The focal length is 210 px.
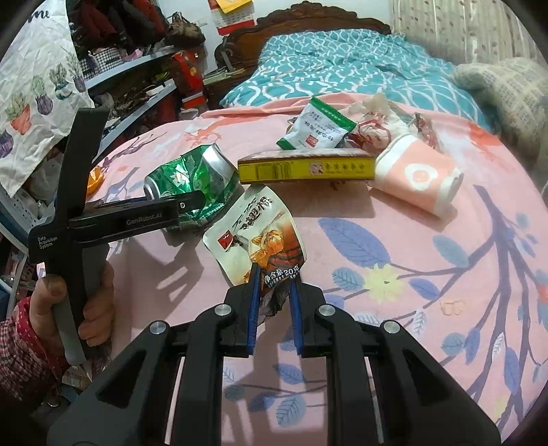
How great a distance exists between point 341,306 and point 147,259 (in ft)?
0.635

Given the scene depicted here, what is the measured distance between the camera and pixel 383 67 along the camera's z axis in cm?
73.7

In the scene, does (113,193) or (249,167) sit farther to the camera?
(113,193)

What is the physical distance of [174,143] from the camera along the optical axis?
1.354 feet

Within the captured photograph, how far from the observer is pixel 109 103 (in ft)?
3.004

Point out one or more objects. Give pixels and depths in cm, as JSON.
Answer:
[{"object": "pink paper cup", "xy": [414, 178], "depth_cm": 16.2}, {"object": "yellow box", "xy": [305, 168], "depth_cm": 17.3}]

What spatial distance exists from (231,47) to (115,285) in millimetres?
2243

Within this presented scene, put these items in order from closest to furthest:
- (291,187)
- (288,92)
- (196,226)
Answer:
(196,226) → (291,187) → (288,92)

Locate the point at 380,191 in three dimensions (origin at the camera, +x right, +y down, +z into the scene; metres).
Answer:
(0.113, -0.030, 0.203)

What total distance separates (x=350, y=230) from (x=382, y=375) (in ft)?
0.455

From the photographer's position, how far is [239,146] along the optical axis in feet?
1.064

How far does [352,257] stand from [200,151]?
0.595ft

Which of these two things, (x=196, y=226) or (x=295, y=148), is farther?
(x=295, y=148)

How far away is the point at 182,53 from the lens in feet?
4.377

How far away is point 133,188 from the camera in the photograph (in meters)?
0.310

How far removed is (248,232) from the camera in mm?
152

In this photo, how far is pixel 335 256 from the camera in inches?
6.45

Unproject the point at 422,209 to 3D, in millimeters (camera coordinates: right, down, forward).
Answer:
(152, -10, 176)
